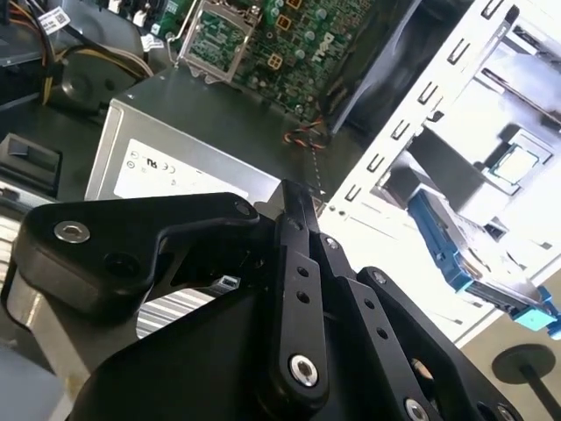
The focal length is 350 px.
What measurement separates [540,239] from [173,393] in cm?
51.3

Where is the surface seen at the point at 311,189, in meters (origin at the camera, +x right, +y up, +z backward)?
(0.021, 0.013, -0.229)

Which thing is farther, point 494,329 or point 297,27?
point 494,329

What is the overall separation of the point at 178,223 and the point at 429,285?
0.46 meters

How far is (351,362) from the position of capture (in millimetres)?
78

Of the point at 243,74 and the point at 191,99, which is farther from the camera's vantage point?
the point at 243,74

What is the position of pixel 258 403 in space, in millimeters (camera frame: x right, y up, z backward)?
(-4, -34, -61)

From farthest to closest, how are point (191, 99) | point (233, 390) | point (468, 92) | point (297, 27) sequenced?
point (468, 92), point (297, 27), point (191, 99), point (233, 390)

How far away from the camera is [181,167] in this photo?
0.704 ft

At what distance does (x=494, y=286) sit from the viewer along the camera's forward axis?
270 millimetres

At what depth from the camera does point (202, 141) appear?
208mm

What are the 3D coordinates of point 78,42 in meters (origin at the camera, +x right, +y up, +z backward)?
(-0.180, 0.150, -0.307)

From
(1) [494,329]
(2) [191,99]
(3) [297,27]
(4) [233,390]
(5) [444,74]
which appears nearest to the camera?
(4) [233,390]

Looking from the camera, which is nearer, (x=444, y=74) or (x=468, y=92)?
(x=444, y=74)

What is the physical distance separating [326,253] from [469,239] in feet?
0.87

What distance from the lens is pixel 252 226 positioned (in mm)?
109

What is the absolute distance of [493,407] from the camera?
77 millimetres

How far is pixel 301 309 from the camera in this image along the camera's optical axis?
0.08 m

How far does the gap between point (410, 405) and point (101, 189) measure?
219 millimetres

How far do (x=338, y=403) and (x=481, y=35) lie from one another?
174 mm

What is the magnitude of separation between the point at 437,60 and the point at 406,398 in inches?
6.25

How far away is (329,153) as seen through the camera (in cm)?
27.4

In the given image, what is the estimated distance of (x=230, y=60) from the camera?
1.029ft
